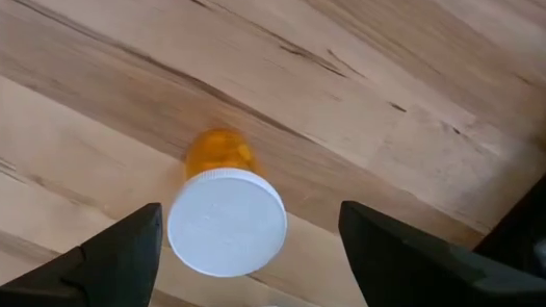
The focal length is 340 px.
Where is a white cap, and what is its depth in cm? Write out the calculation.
Location: (228, 214)
Edges: (169, 222), (286, 222)
Size in the image = 286 - 169 = 117 px
Physical size ≈ 4.4 cm
Depth = focal length × physical size / size in the image = 340 × 4.4 / 117 = 12.8 cm
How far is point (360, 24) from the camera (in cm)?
16.4
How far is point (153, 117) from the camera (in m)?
0.176
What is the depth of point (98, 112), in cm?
17.3
